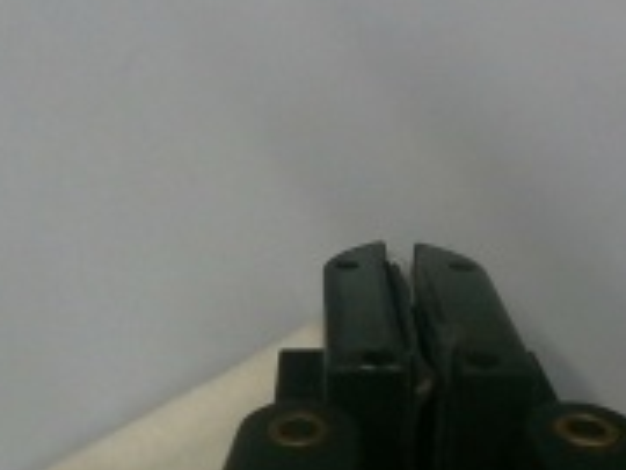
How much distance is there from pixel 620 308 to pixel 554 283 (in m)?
0.012

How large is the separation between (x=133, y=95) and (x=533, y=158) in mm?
82

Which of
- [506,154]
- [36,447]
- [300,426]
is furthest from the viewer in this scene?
[506,154]

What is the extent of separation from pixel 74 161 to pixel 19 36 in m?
0.037

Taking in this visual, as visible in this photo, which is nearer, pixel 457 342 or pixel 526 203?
pixel 457 342

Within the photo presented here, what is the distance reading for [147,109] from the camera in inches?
6.16

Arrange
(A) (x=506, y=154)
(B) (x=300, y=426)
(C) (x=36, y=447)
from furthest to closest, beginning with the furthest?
(A) (x=506, y=154) → (C) (x=36, y=447) → (B) (x=300, y=426)

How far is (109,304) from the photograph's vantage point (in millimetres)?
136

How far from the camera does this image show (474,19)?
165 millimetres

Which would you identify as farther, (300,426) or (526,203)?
(526,203)

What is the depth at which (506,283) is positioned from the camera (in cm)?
13.5

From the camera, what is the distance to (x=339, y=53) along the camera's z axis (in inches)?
6.36

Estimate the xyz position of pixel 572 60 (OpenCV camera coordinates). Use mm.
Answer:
(54, -36, 158)

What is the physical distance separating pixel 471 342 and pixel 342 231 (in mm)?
62

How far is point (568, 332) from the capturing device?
0.129 meters

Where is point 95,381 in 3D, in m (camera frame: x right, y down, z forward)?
(-0.037, 0.025, 0.129)

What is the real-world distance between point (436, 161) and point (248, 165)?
37 millimetres

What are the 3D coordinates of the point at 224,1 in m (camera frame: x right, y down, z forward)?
(-0.020, -0.051, 0.170)

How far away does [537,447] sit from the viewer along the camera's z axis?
0.226 ft

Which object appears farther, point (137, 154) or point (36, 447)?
point (137, 154)

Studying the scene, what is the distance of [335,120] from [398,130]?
0.013m

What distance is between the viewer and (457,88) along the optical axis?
156 millimetres

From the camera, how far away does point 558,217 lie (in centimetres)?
14.0
